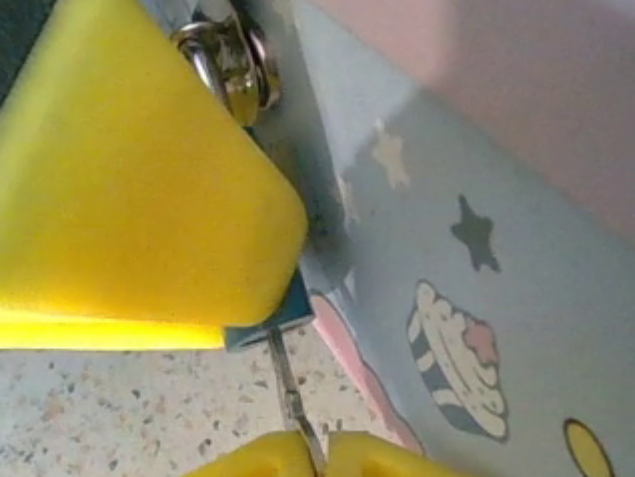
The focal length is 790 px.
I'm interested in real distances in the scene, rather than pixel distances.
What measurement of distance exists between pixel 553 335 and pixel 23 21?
54mm

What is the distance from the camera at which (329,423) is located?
0.17 meters

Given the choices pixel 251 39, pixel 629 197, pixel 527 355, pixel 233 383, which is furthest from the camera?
pixel 233 383

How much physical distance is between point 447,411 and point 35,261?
0.05 metres

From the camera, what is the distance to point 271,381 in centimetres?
18.2

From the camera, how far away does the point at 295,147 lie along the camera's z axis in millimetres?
103

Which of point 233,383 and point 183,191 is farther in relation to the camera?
point 233,383

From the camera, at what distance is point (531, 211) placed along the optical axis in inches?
2.53

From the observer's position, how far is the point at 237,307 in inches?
3.32

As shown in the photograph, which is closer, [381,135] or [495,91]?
[495,91]

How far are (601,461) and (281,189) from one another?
0.135 ft

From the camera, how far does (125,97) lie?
71 millimetres

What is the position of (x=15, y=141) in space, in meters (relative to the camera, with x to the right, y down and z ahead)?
(-0.026, -0.008, 0.066)

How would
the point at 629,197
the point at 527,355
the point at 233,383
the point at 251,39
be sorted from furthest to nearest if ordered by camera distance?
1. the point at 233,383
2. the point at 251,39
3. the point at 527,355
4. the point at 629,197

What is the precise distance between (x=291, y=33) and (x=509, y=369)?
0.154 feet

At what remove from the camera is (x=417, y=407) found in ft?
0.33

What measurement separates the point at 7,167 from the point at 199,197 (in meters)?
0.02

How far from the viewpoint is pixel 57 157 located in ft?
0.22

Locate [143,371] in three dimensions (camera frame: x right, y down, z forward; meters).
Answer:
(-0.043, 0.033, 0.195)

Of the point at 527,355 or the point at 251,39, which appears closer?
the point at 527,355

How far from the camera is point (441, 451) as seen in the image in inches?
3.82

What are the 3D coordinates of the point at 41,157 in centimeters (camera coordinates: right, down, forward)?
(-2.4, -0.7, 6.7)
